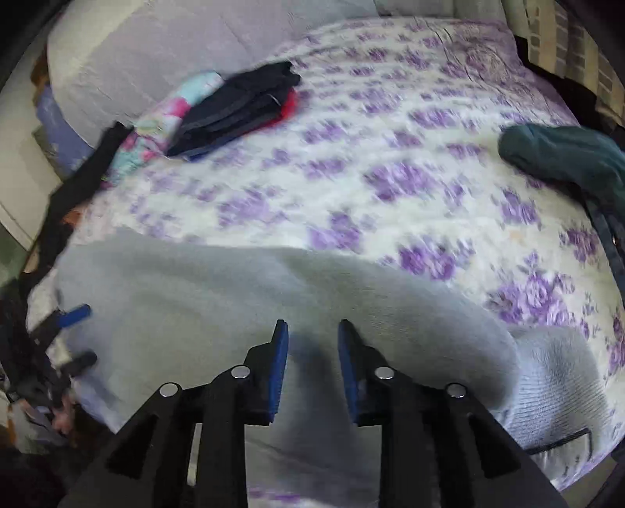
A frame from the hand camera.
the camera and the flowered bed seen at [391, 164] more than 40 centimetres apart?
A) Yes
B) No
B)
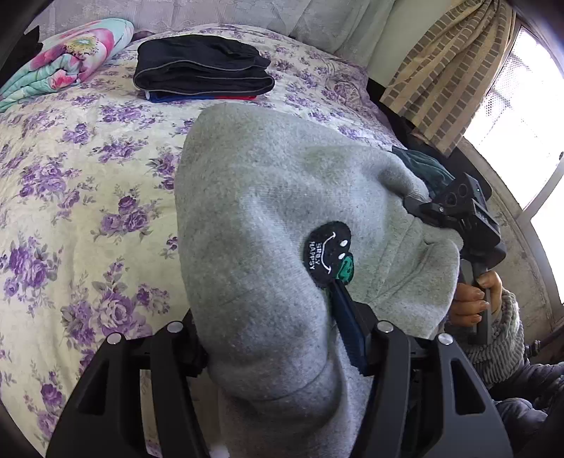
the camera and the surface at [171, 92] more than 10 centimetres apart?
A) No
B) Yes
B)
